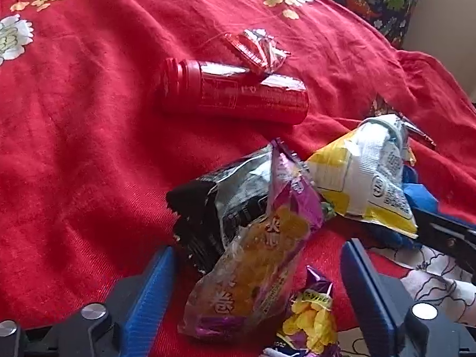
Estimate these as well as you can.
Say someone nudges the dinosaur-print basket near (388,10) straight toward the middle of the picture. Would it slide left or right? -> left
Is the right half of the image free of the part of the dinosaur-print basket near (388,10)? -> no
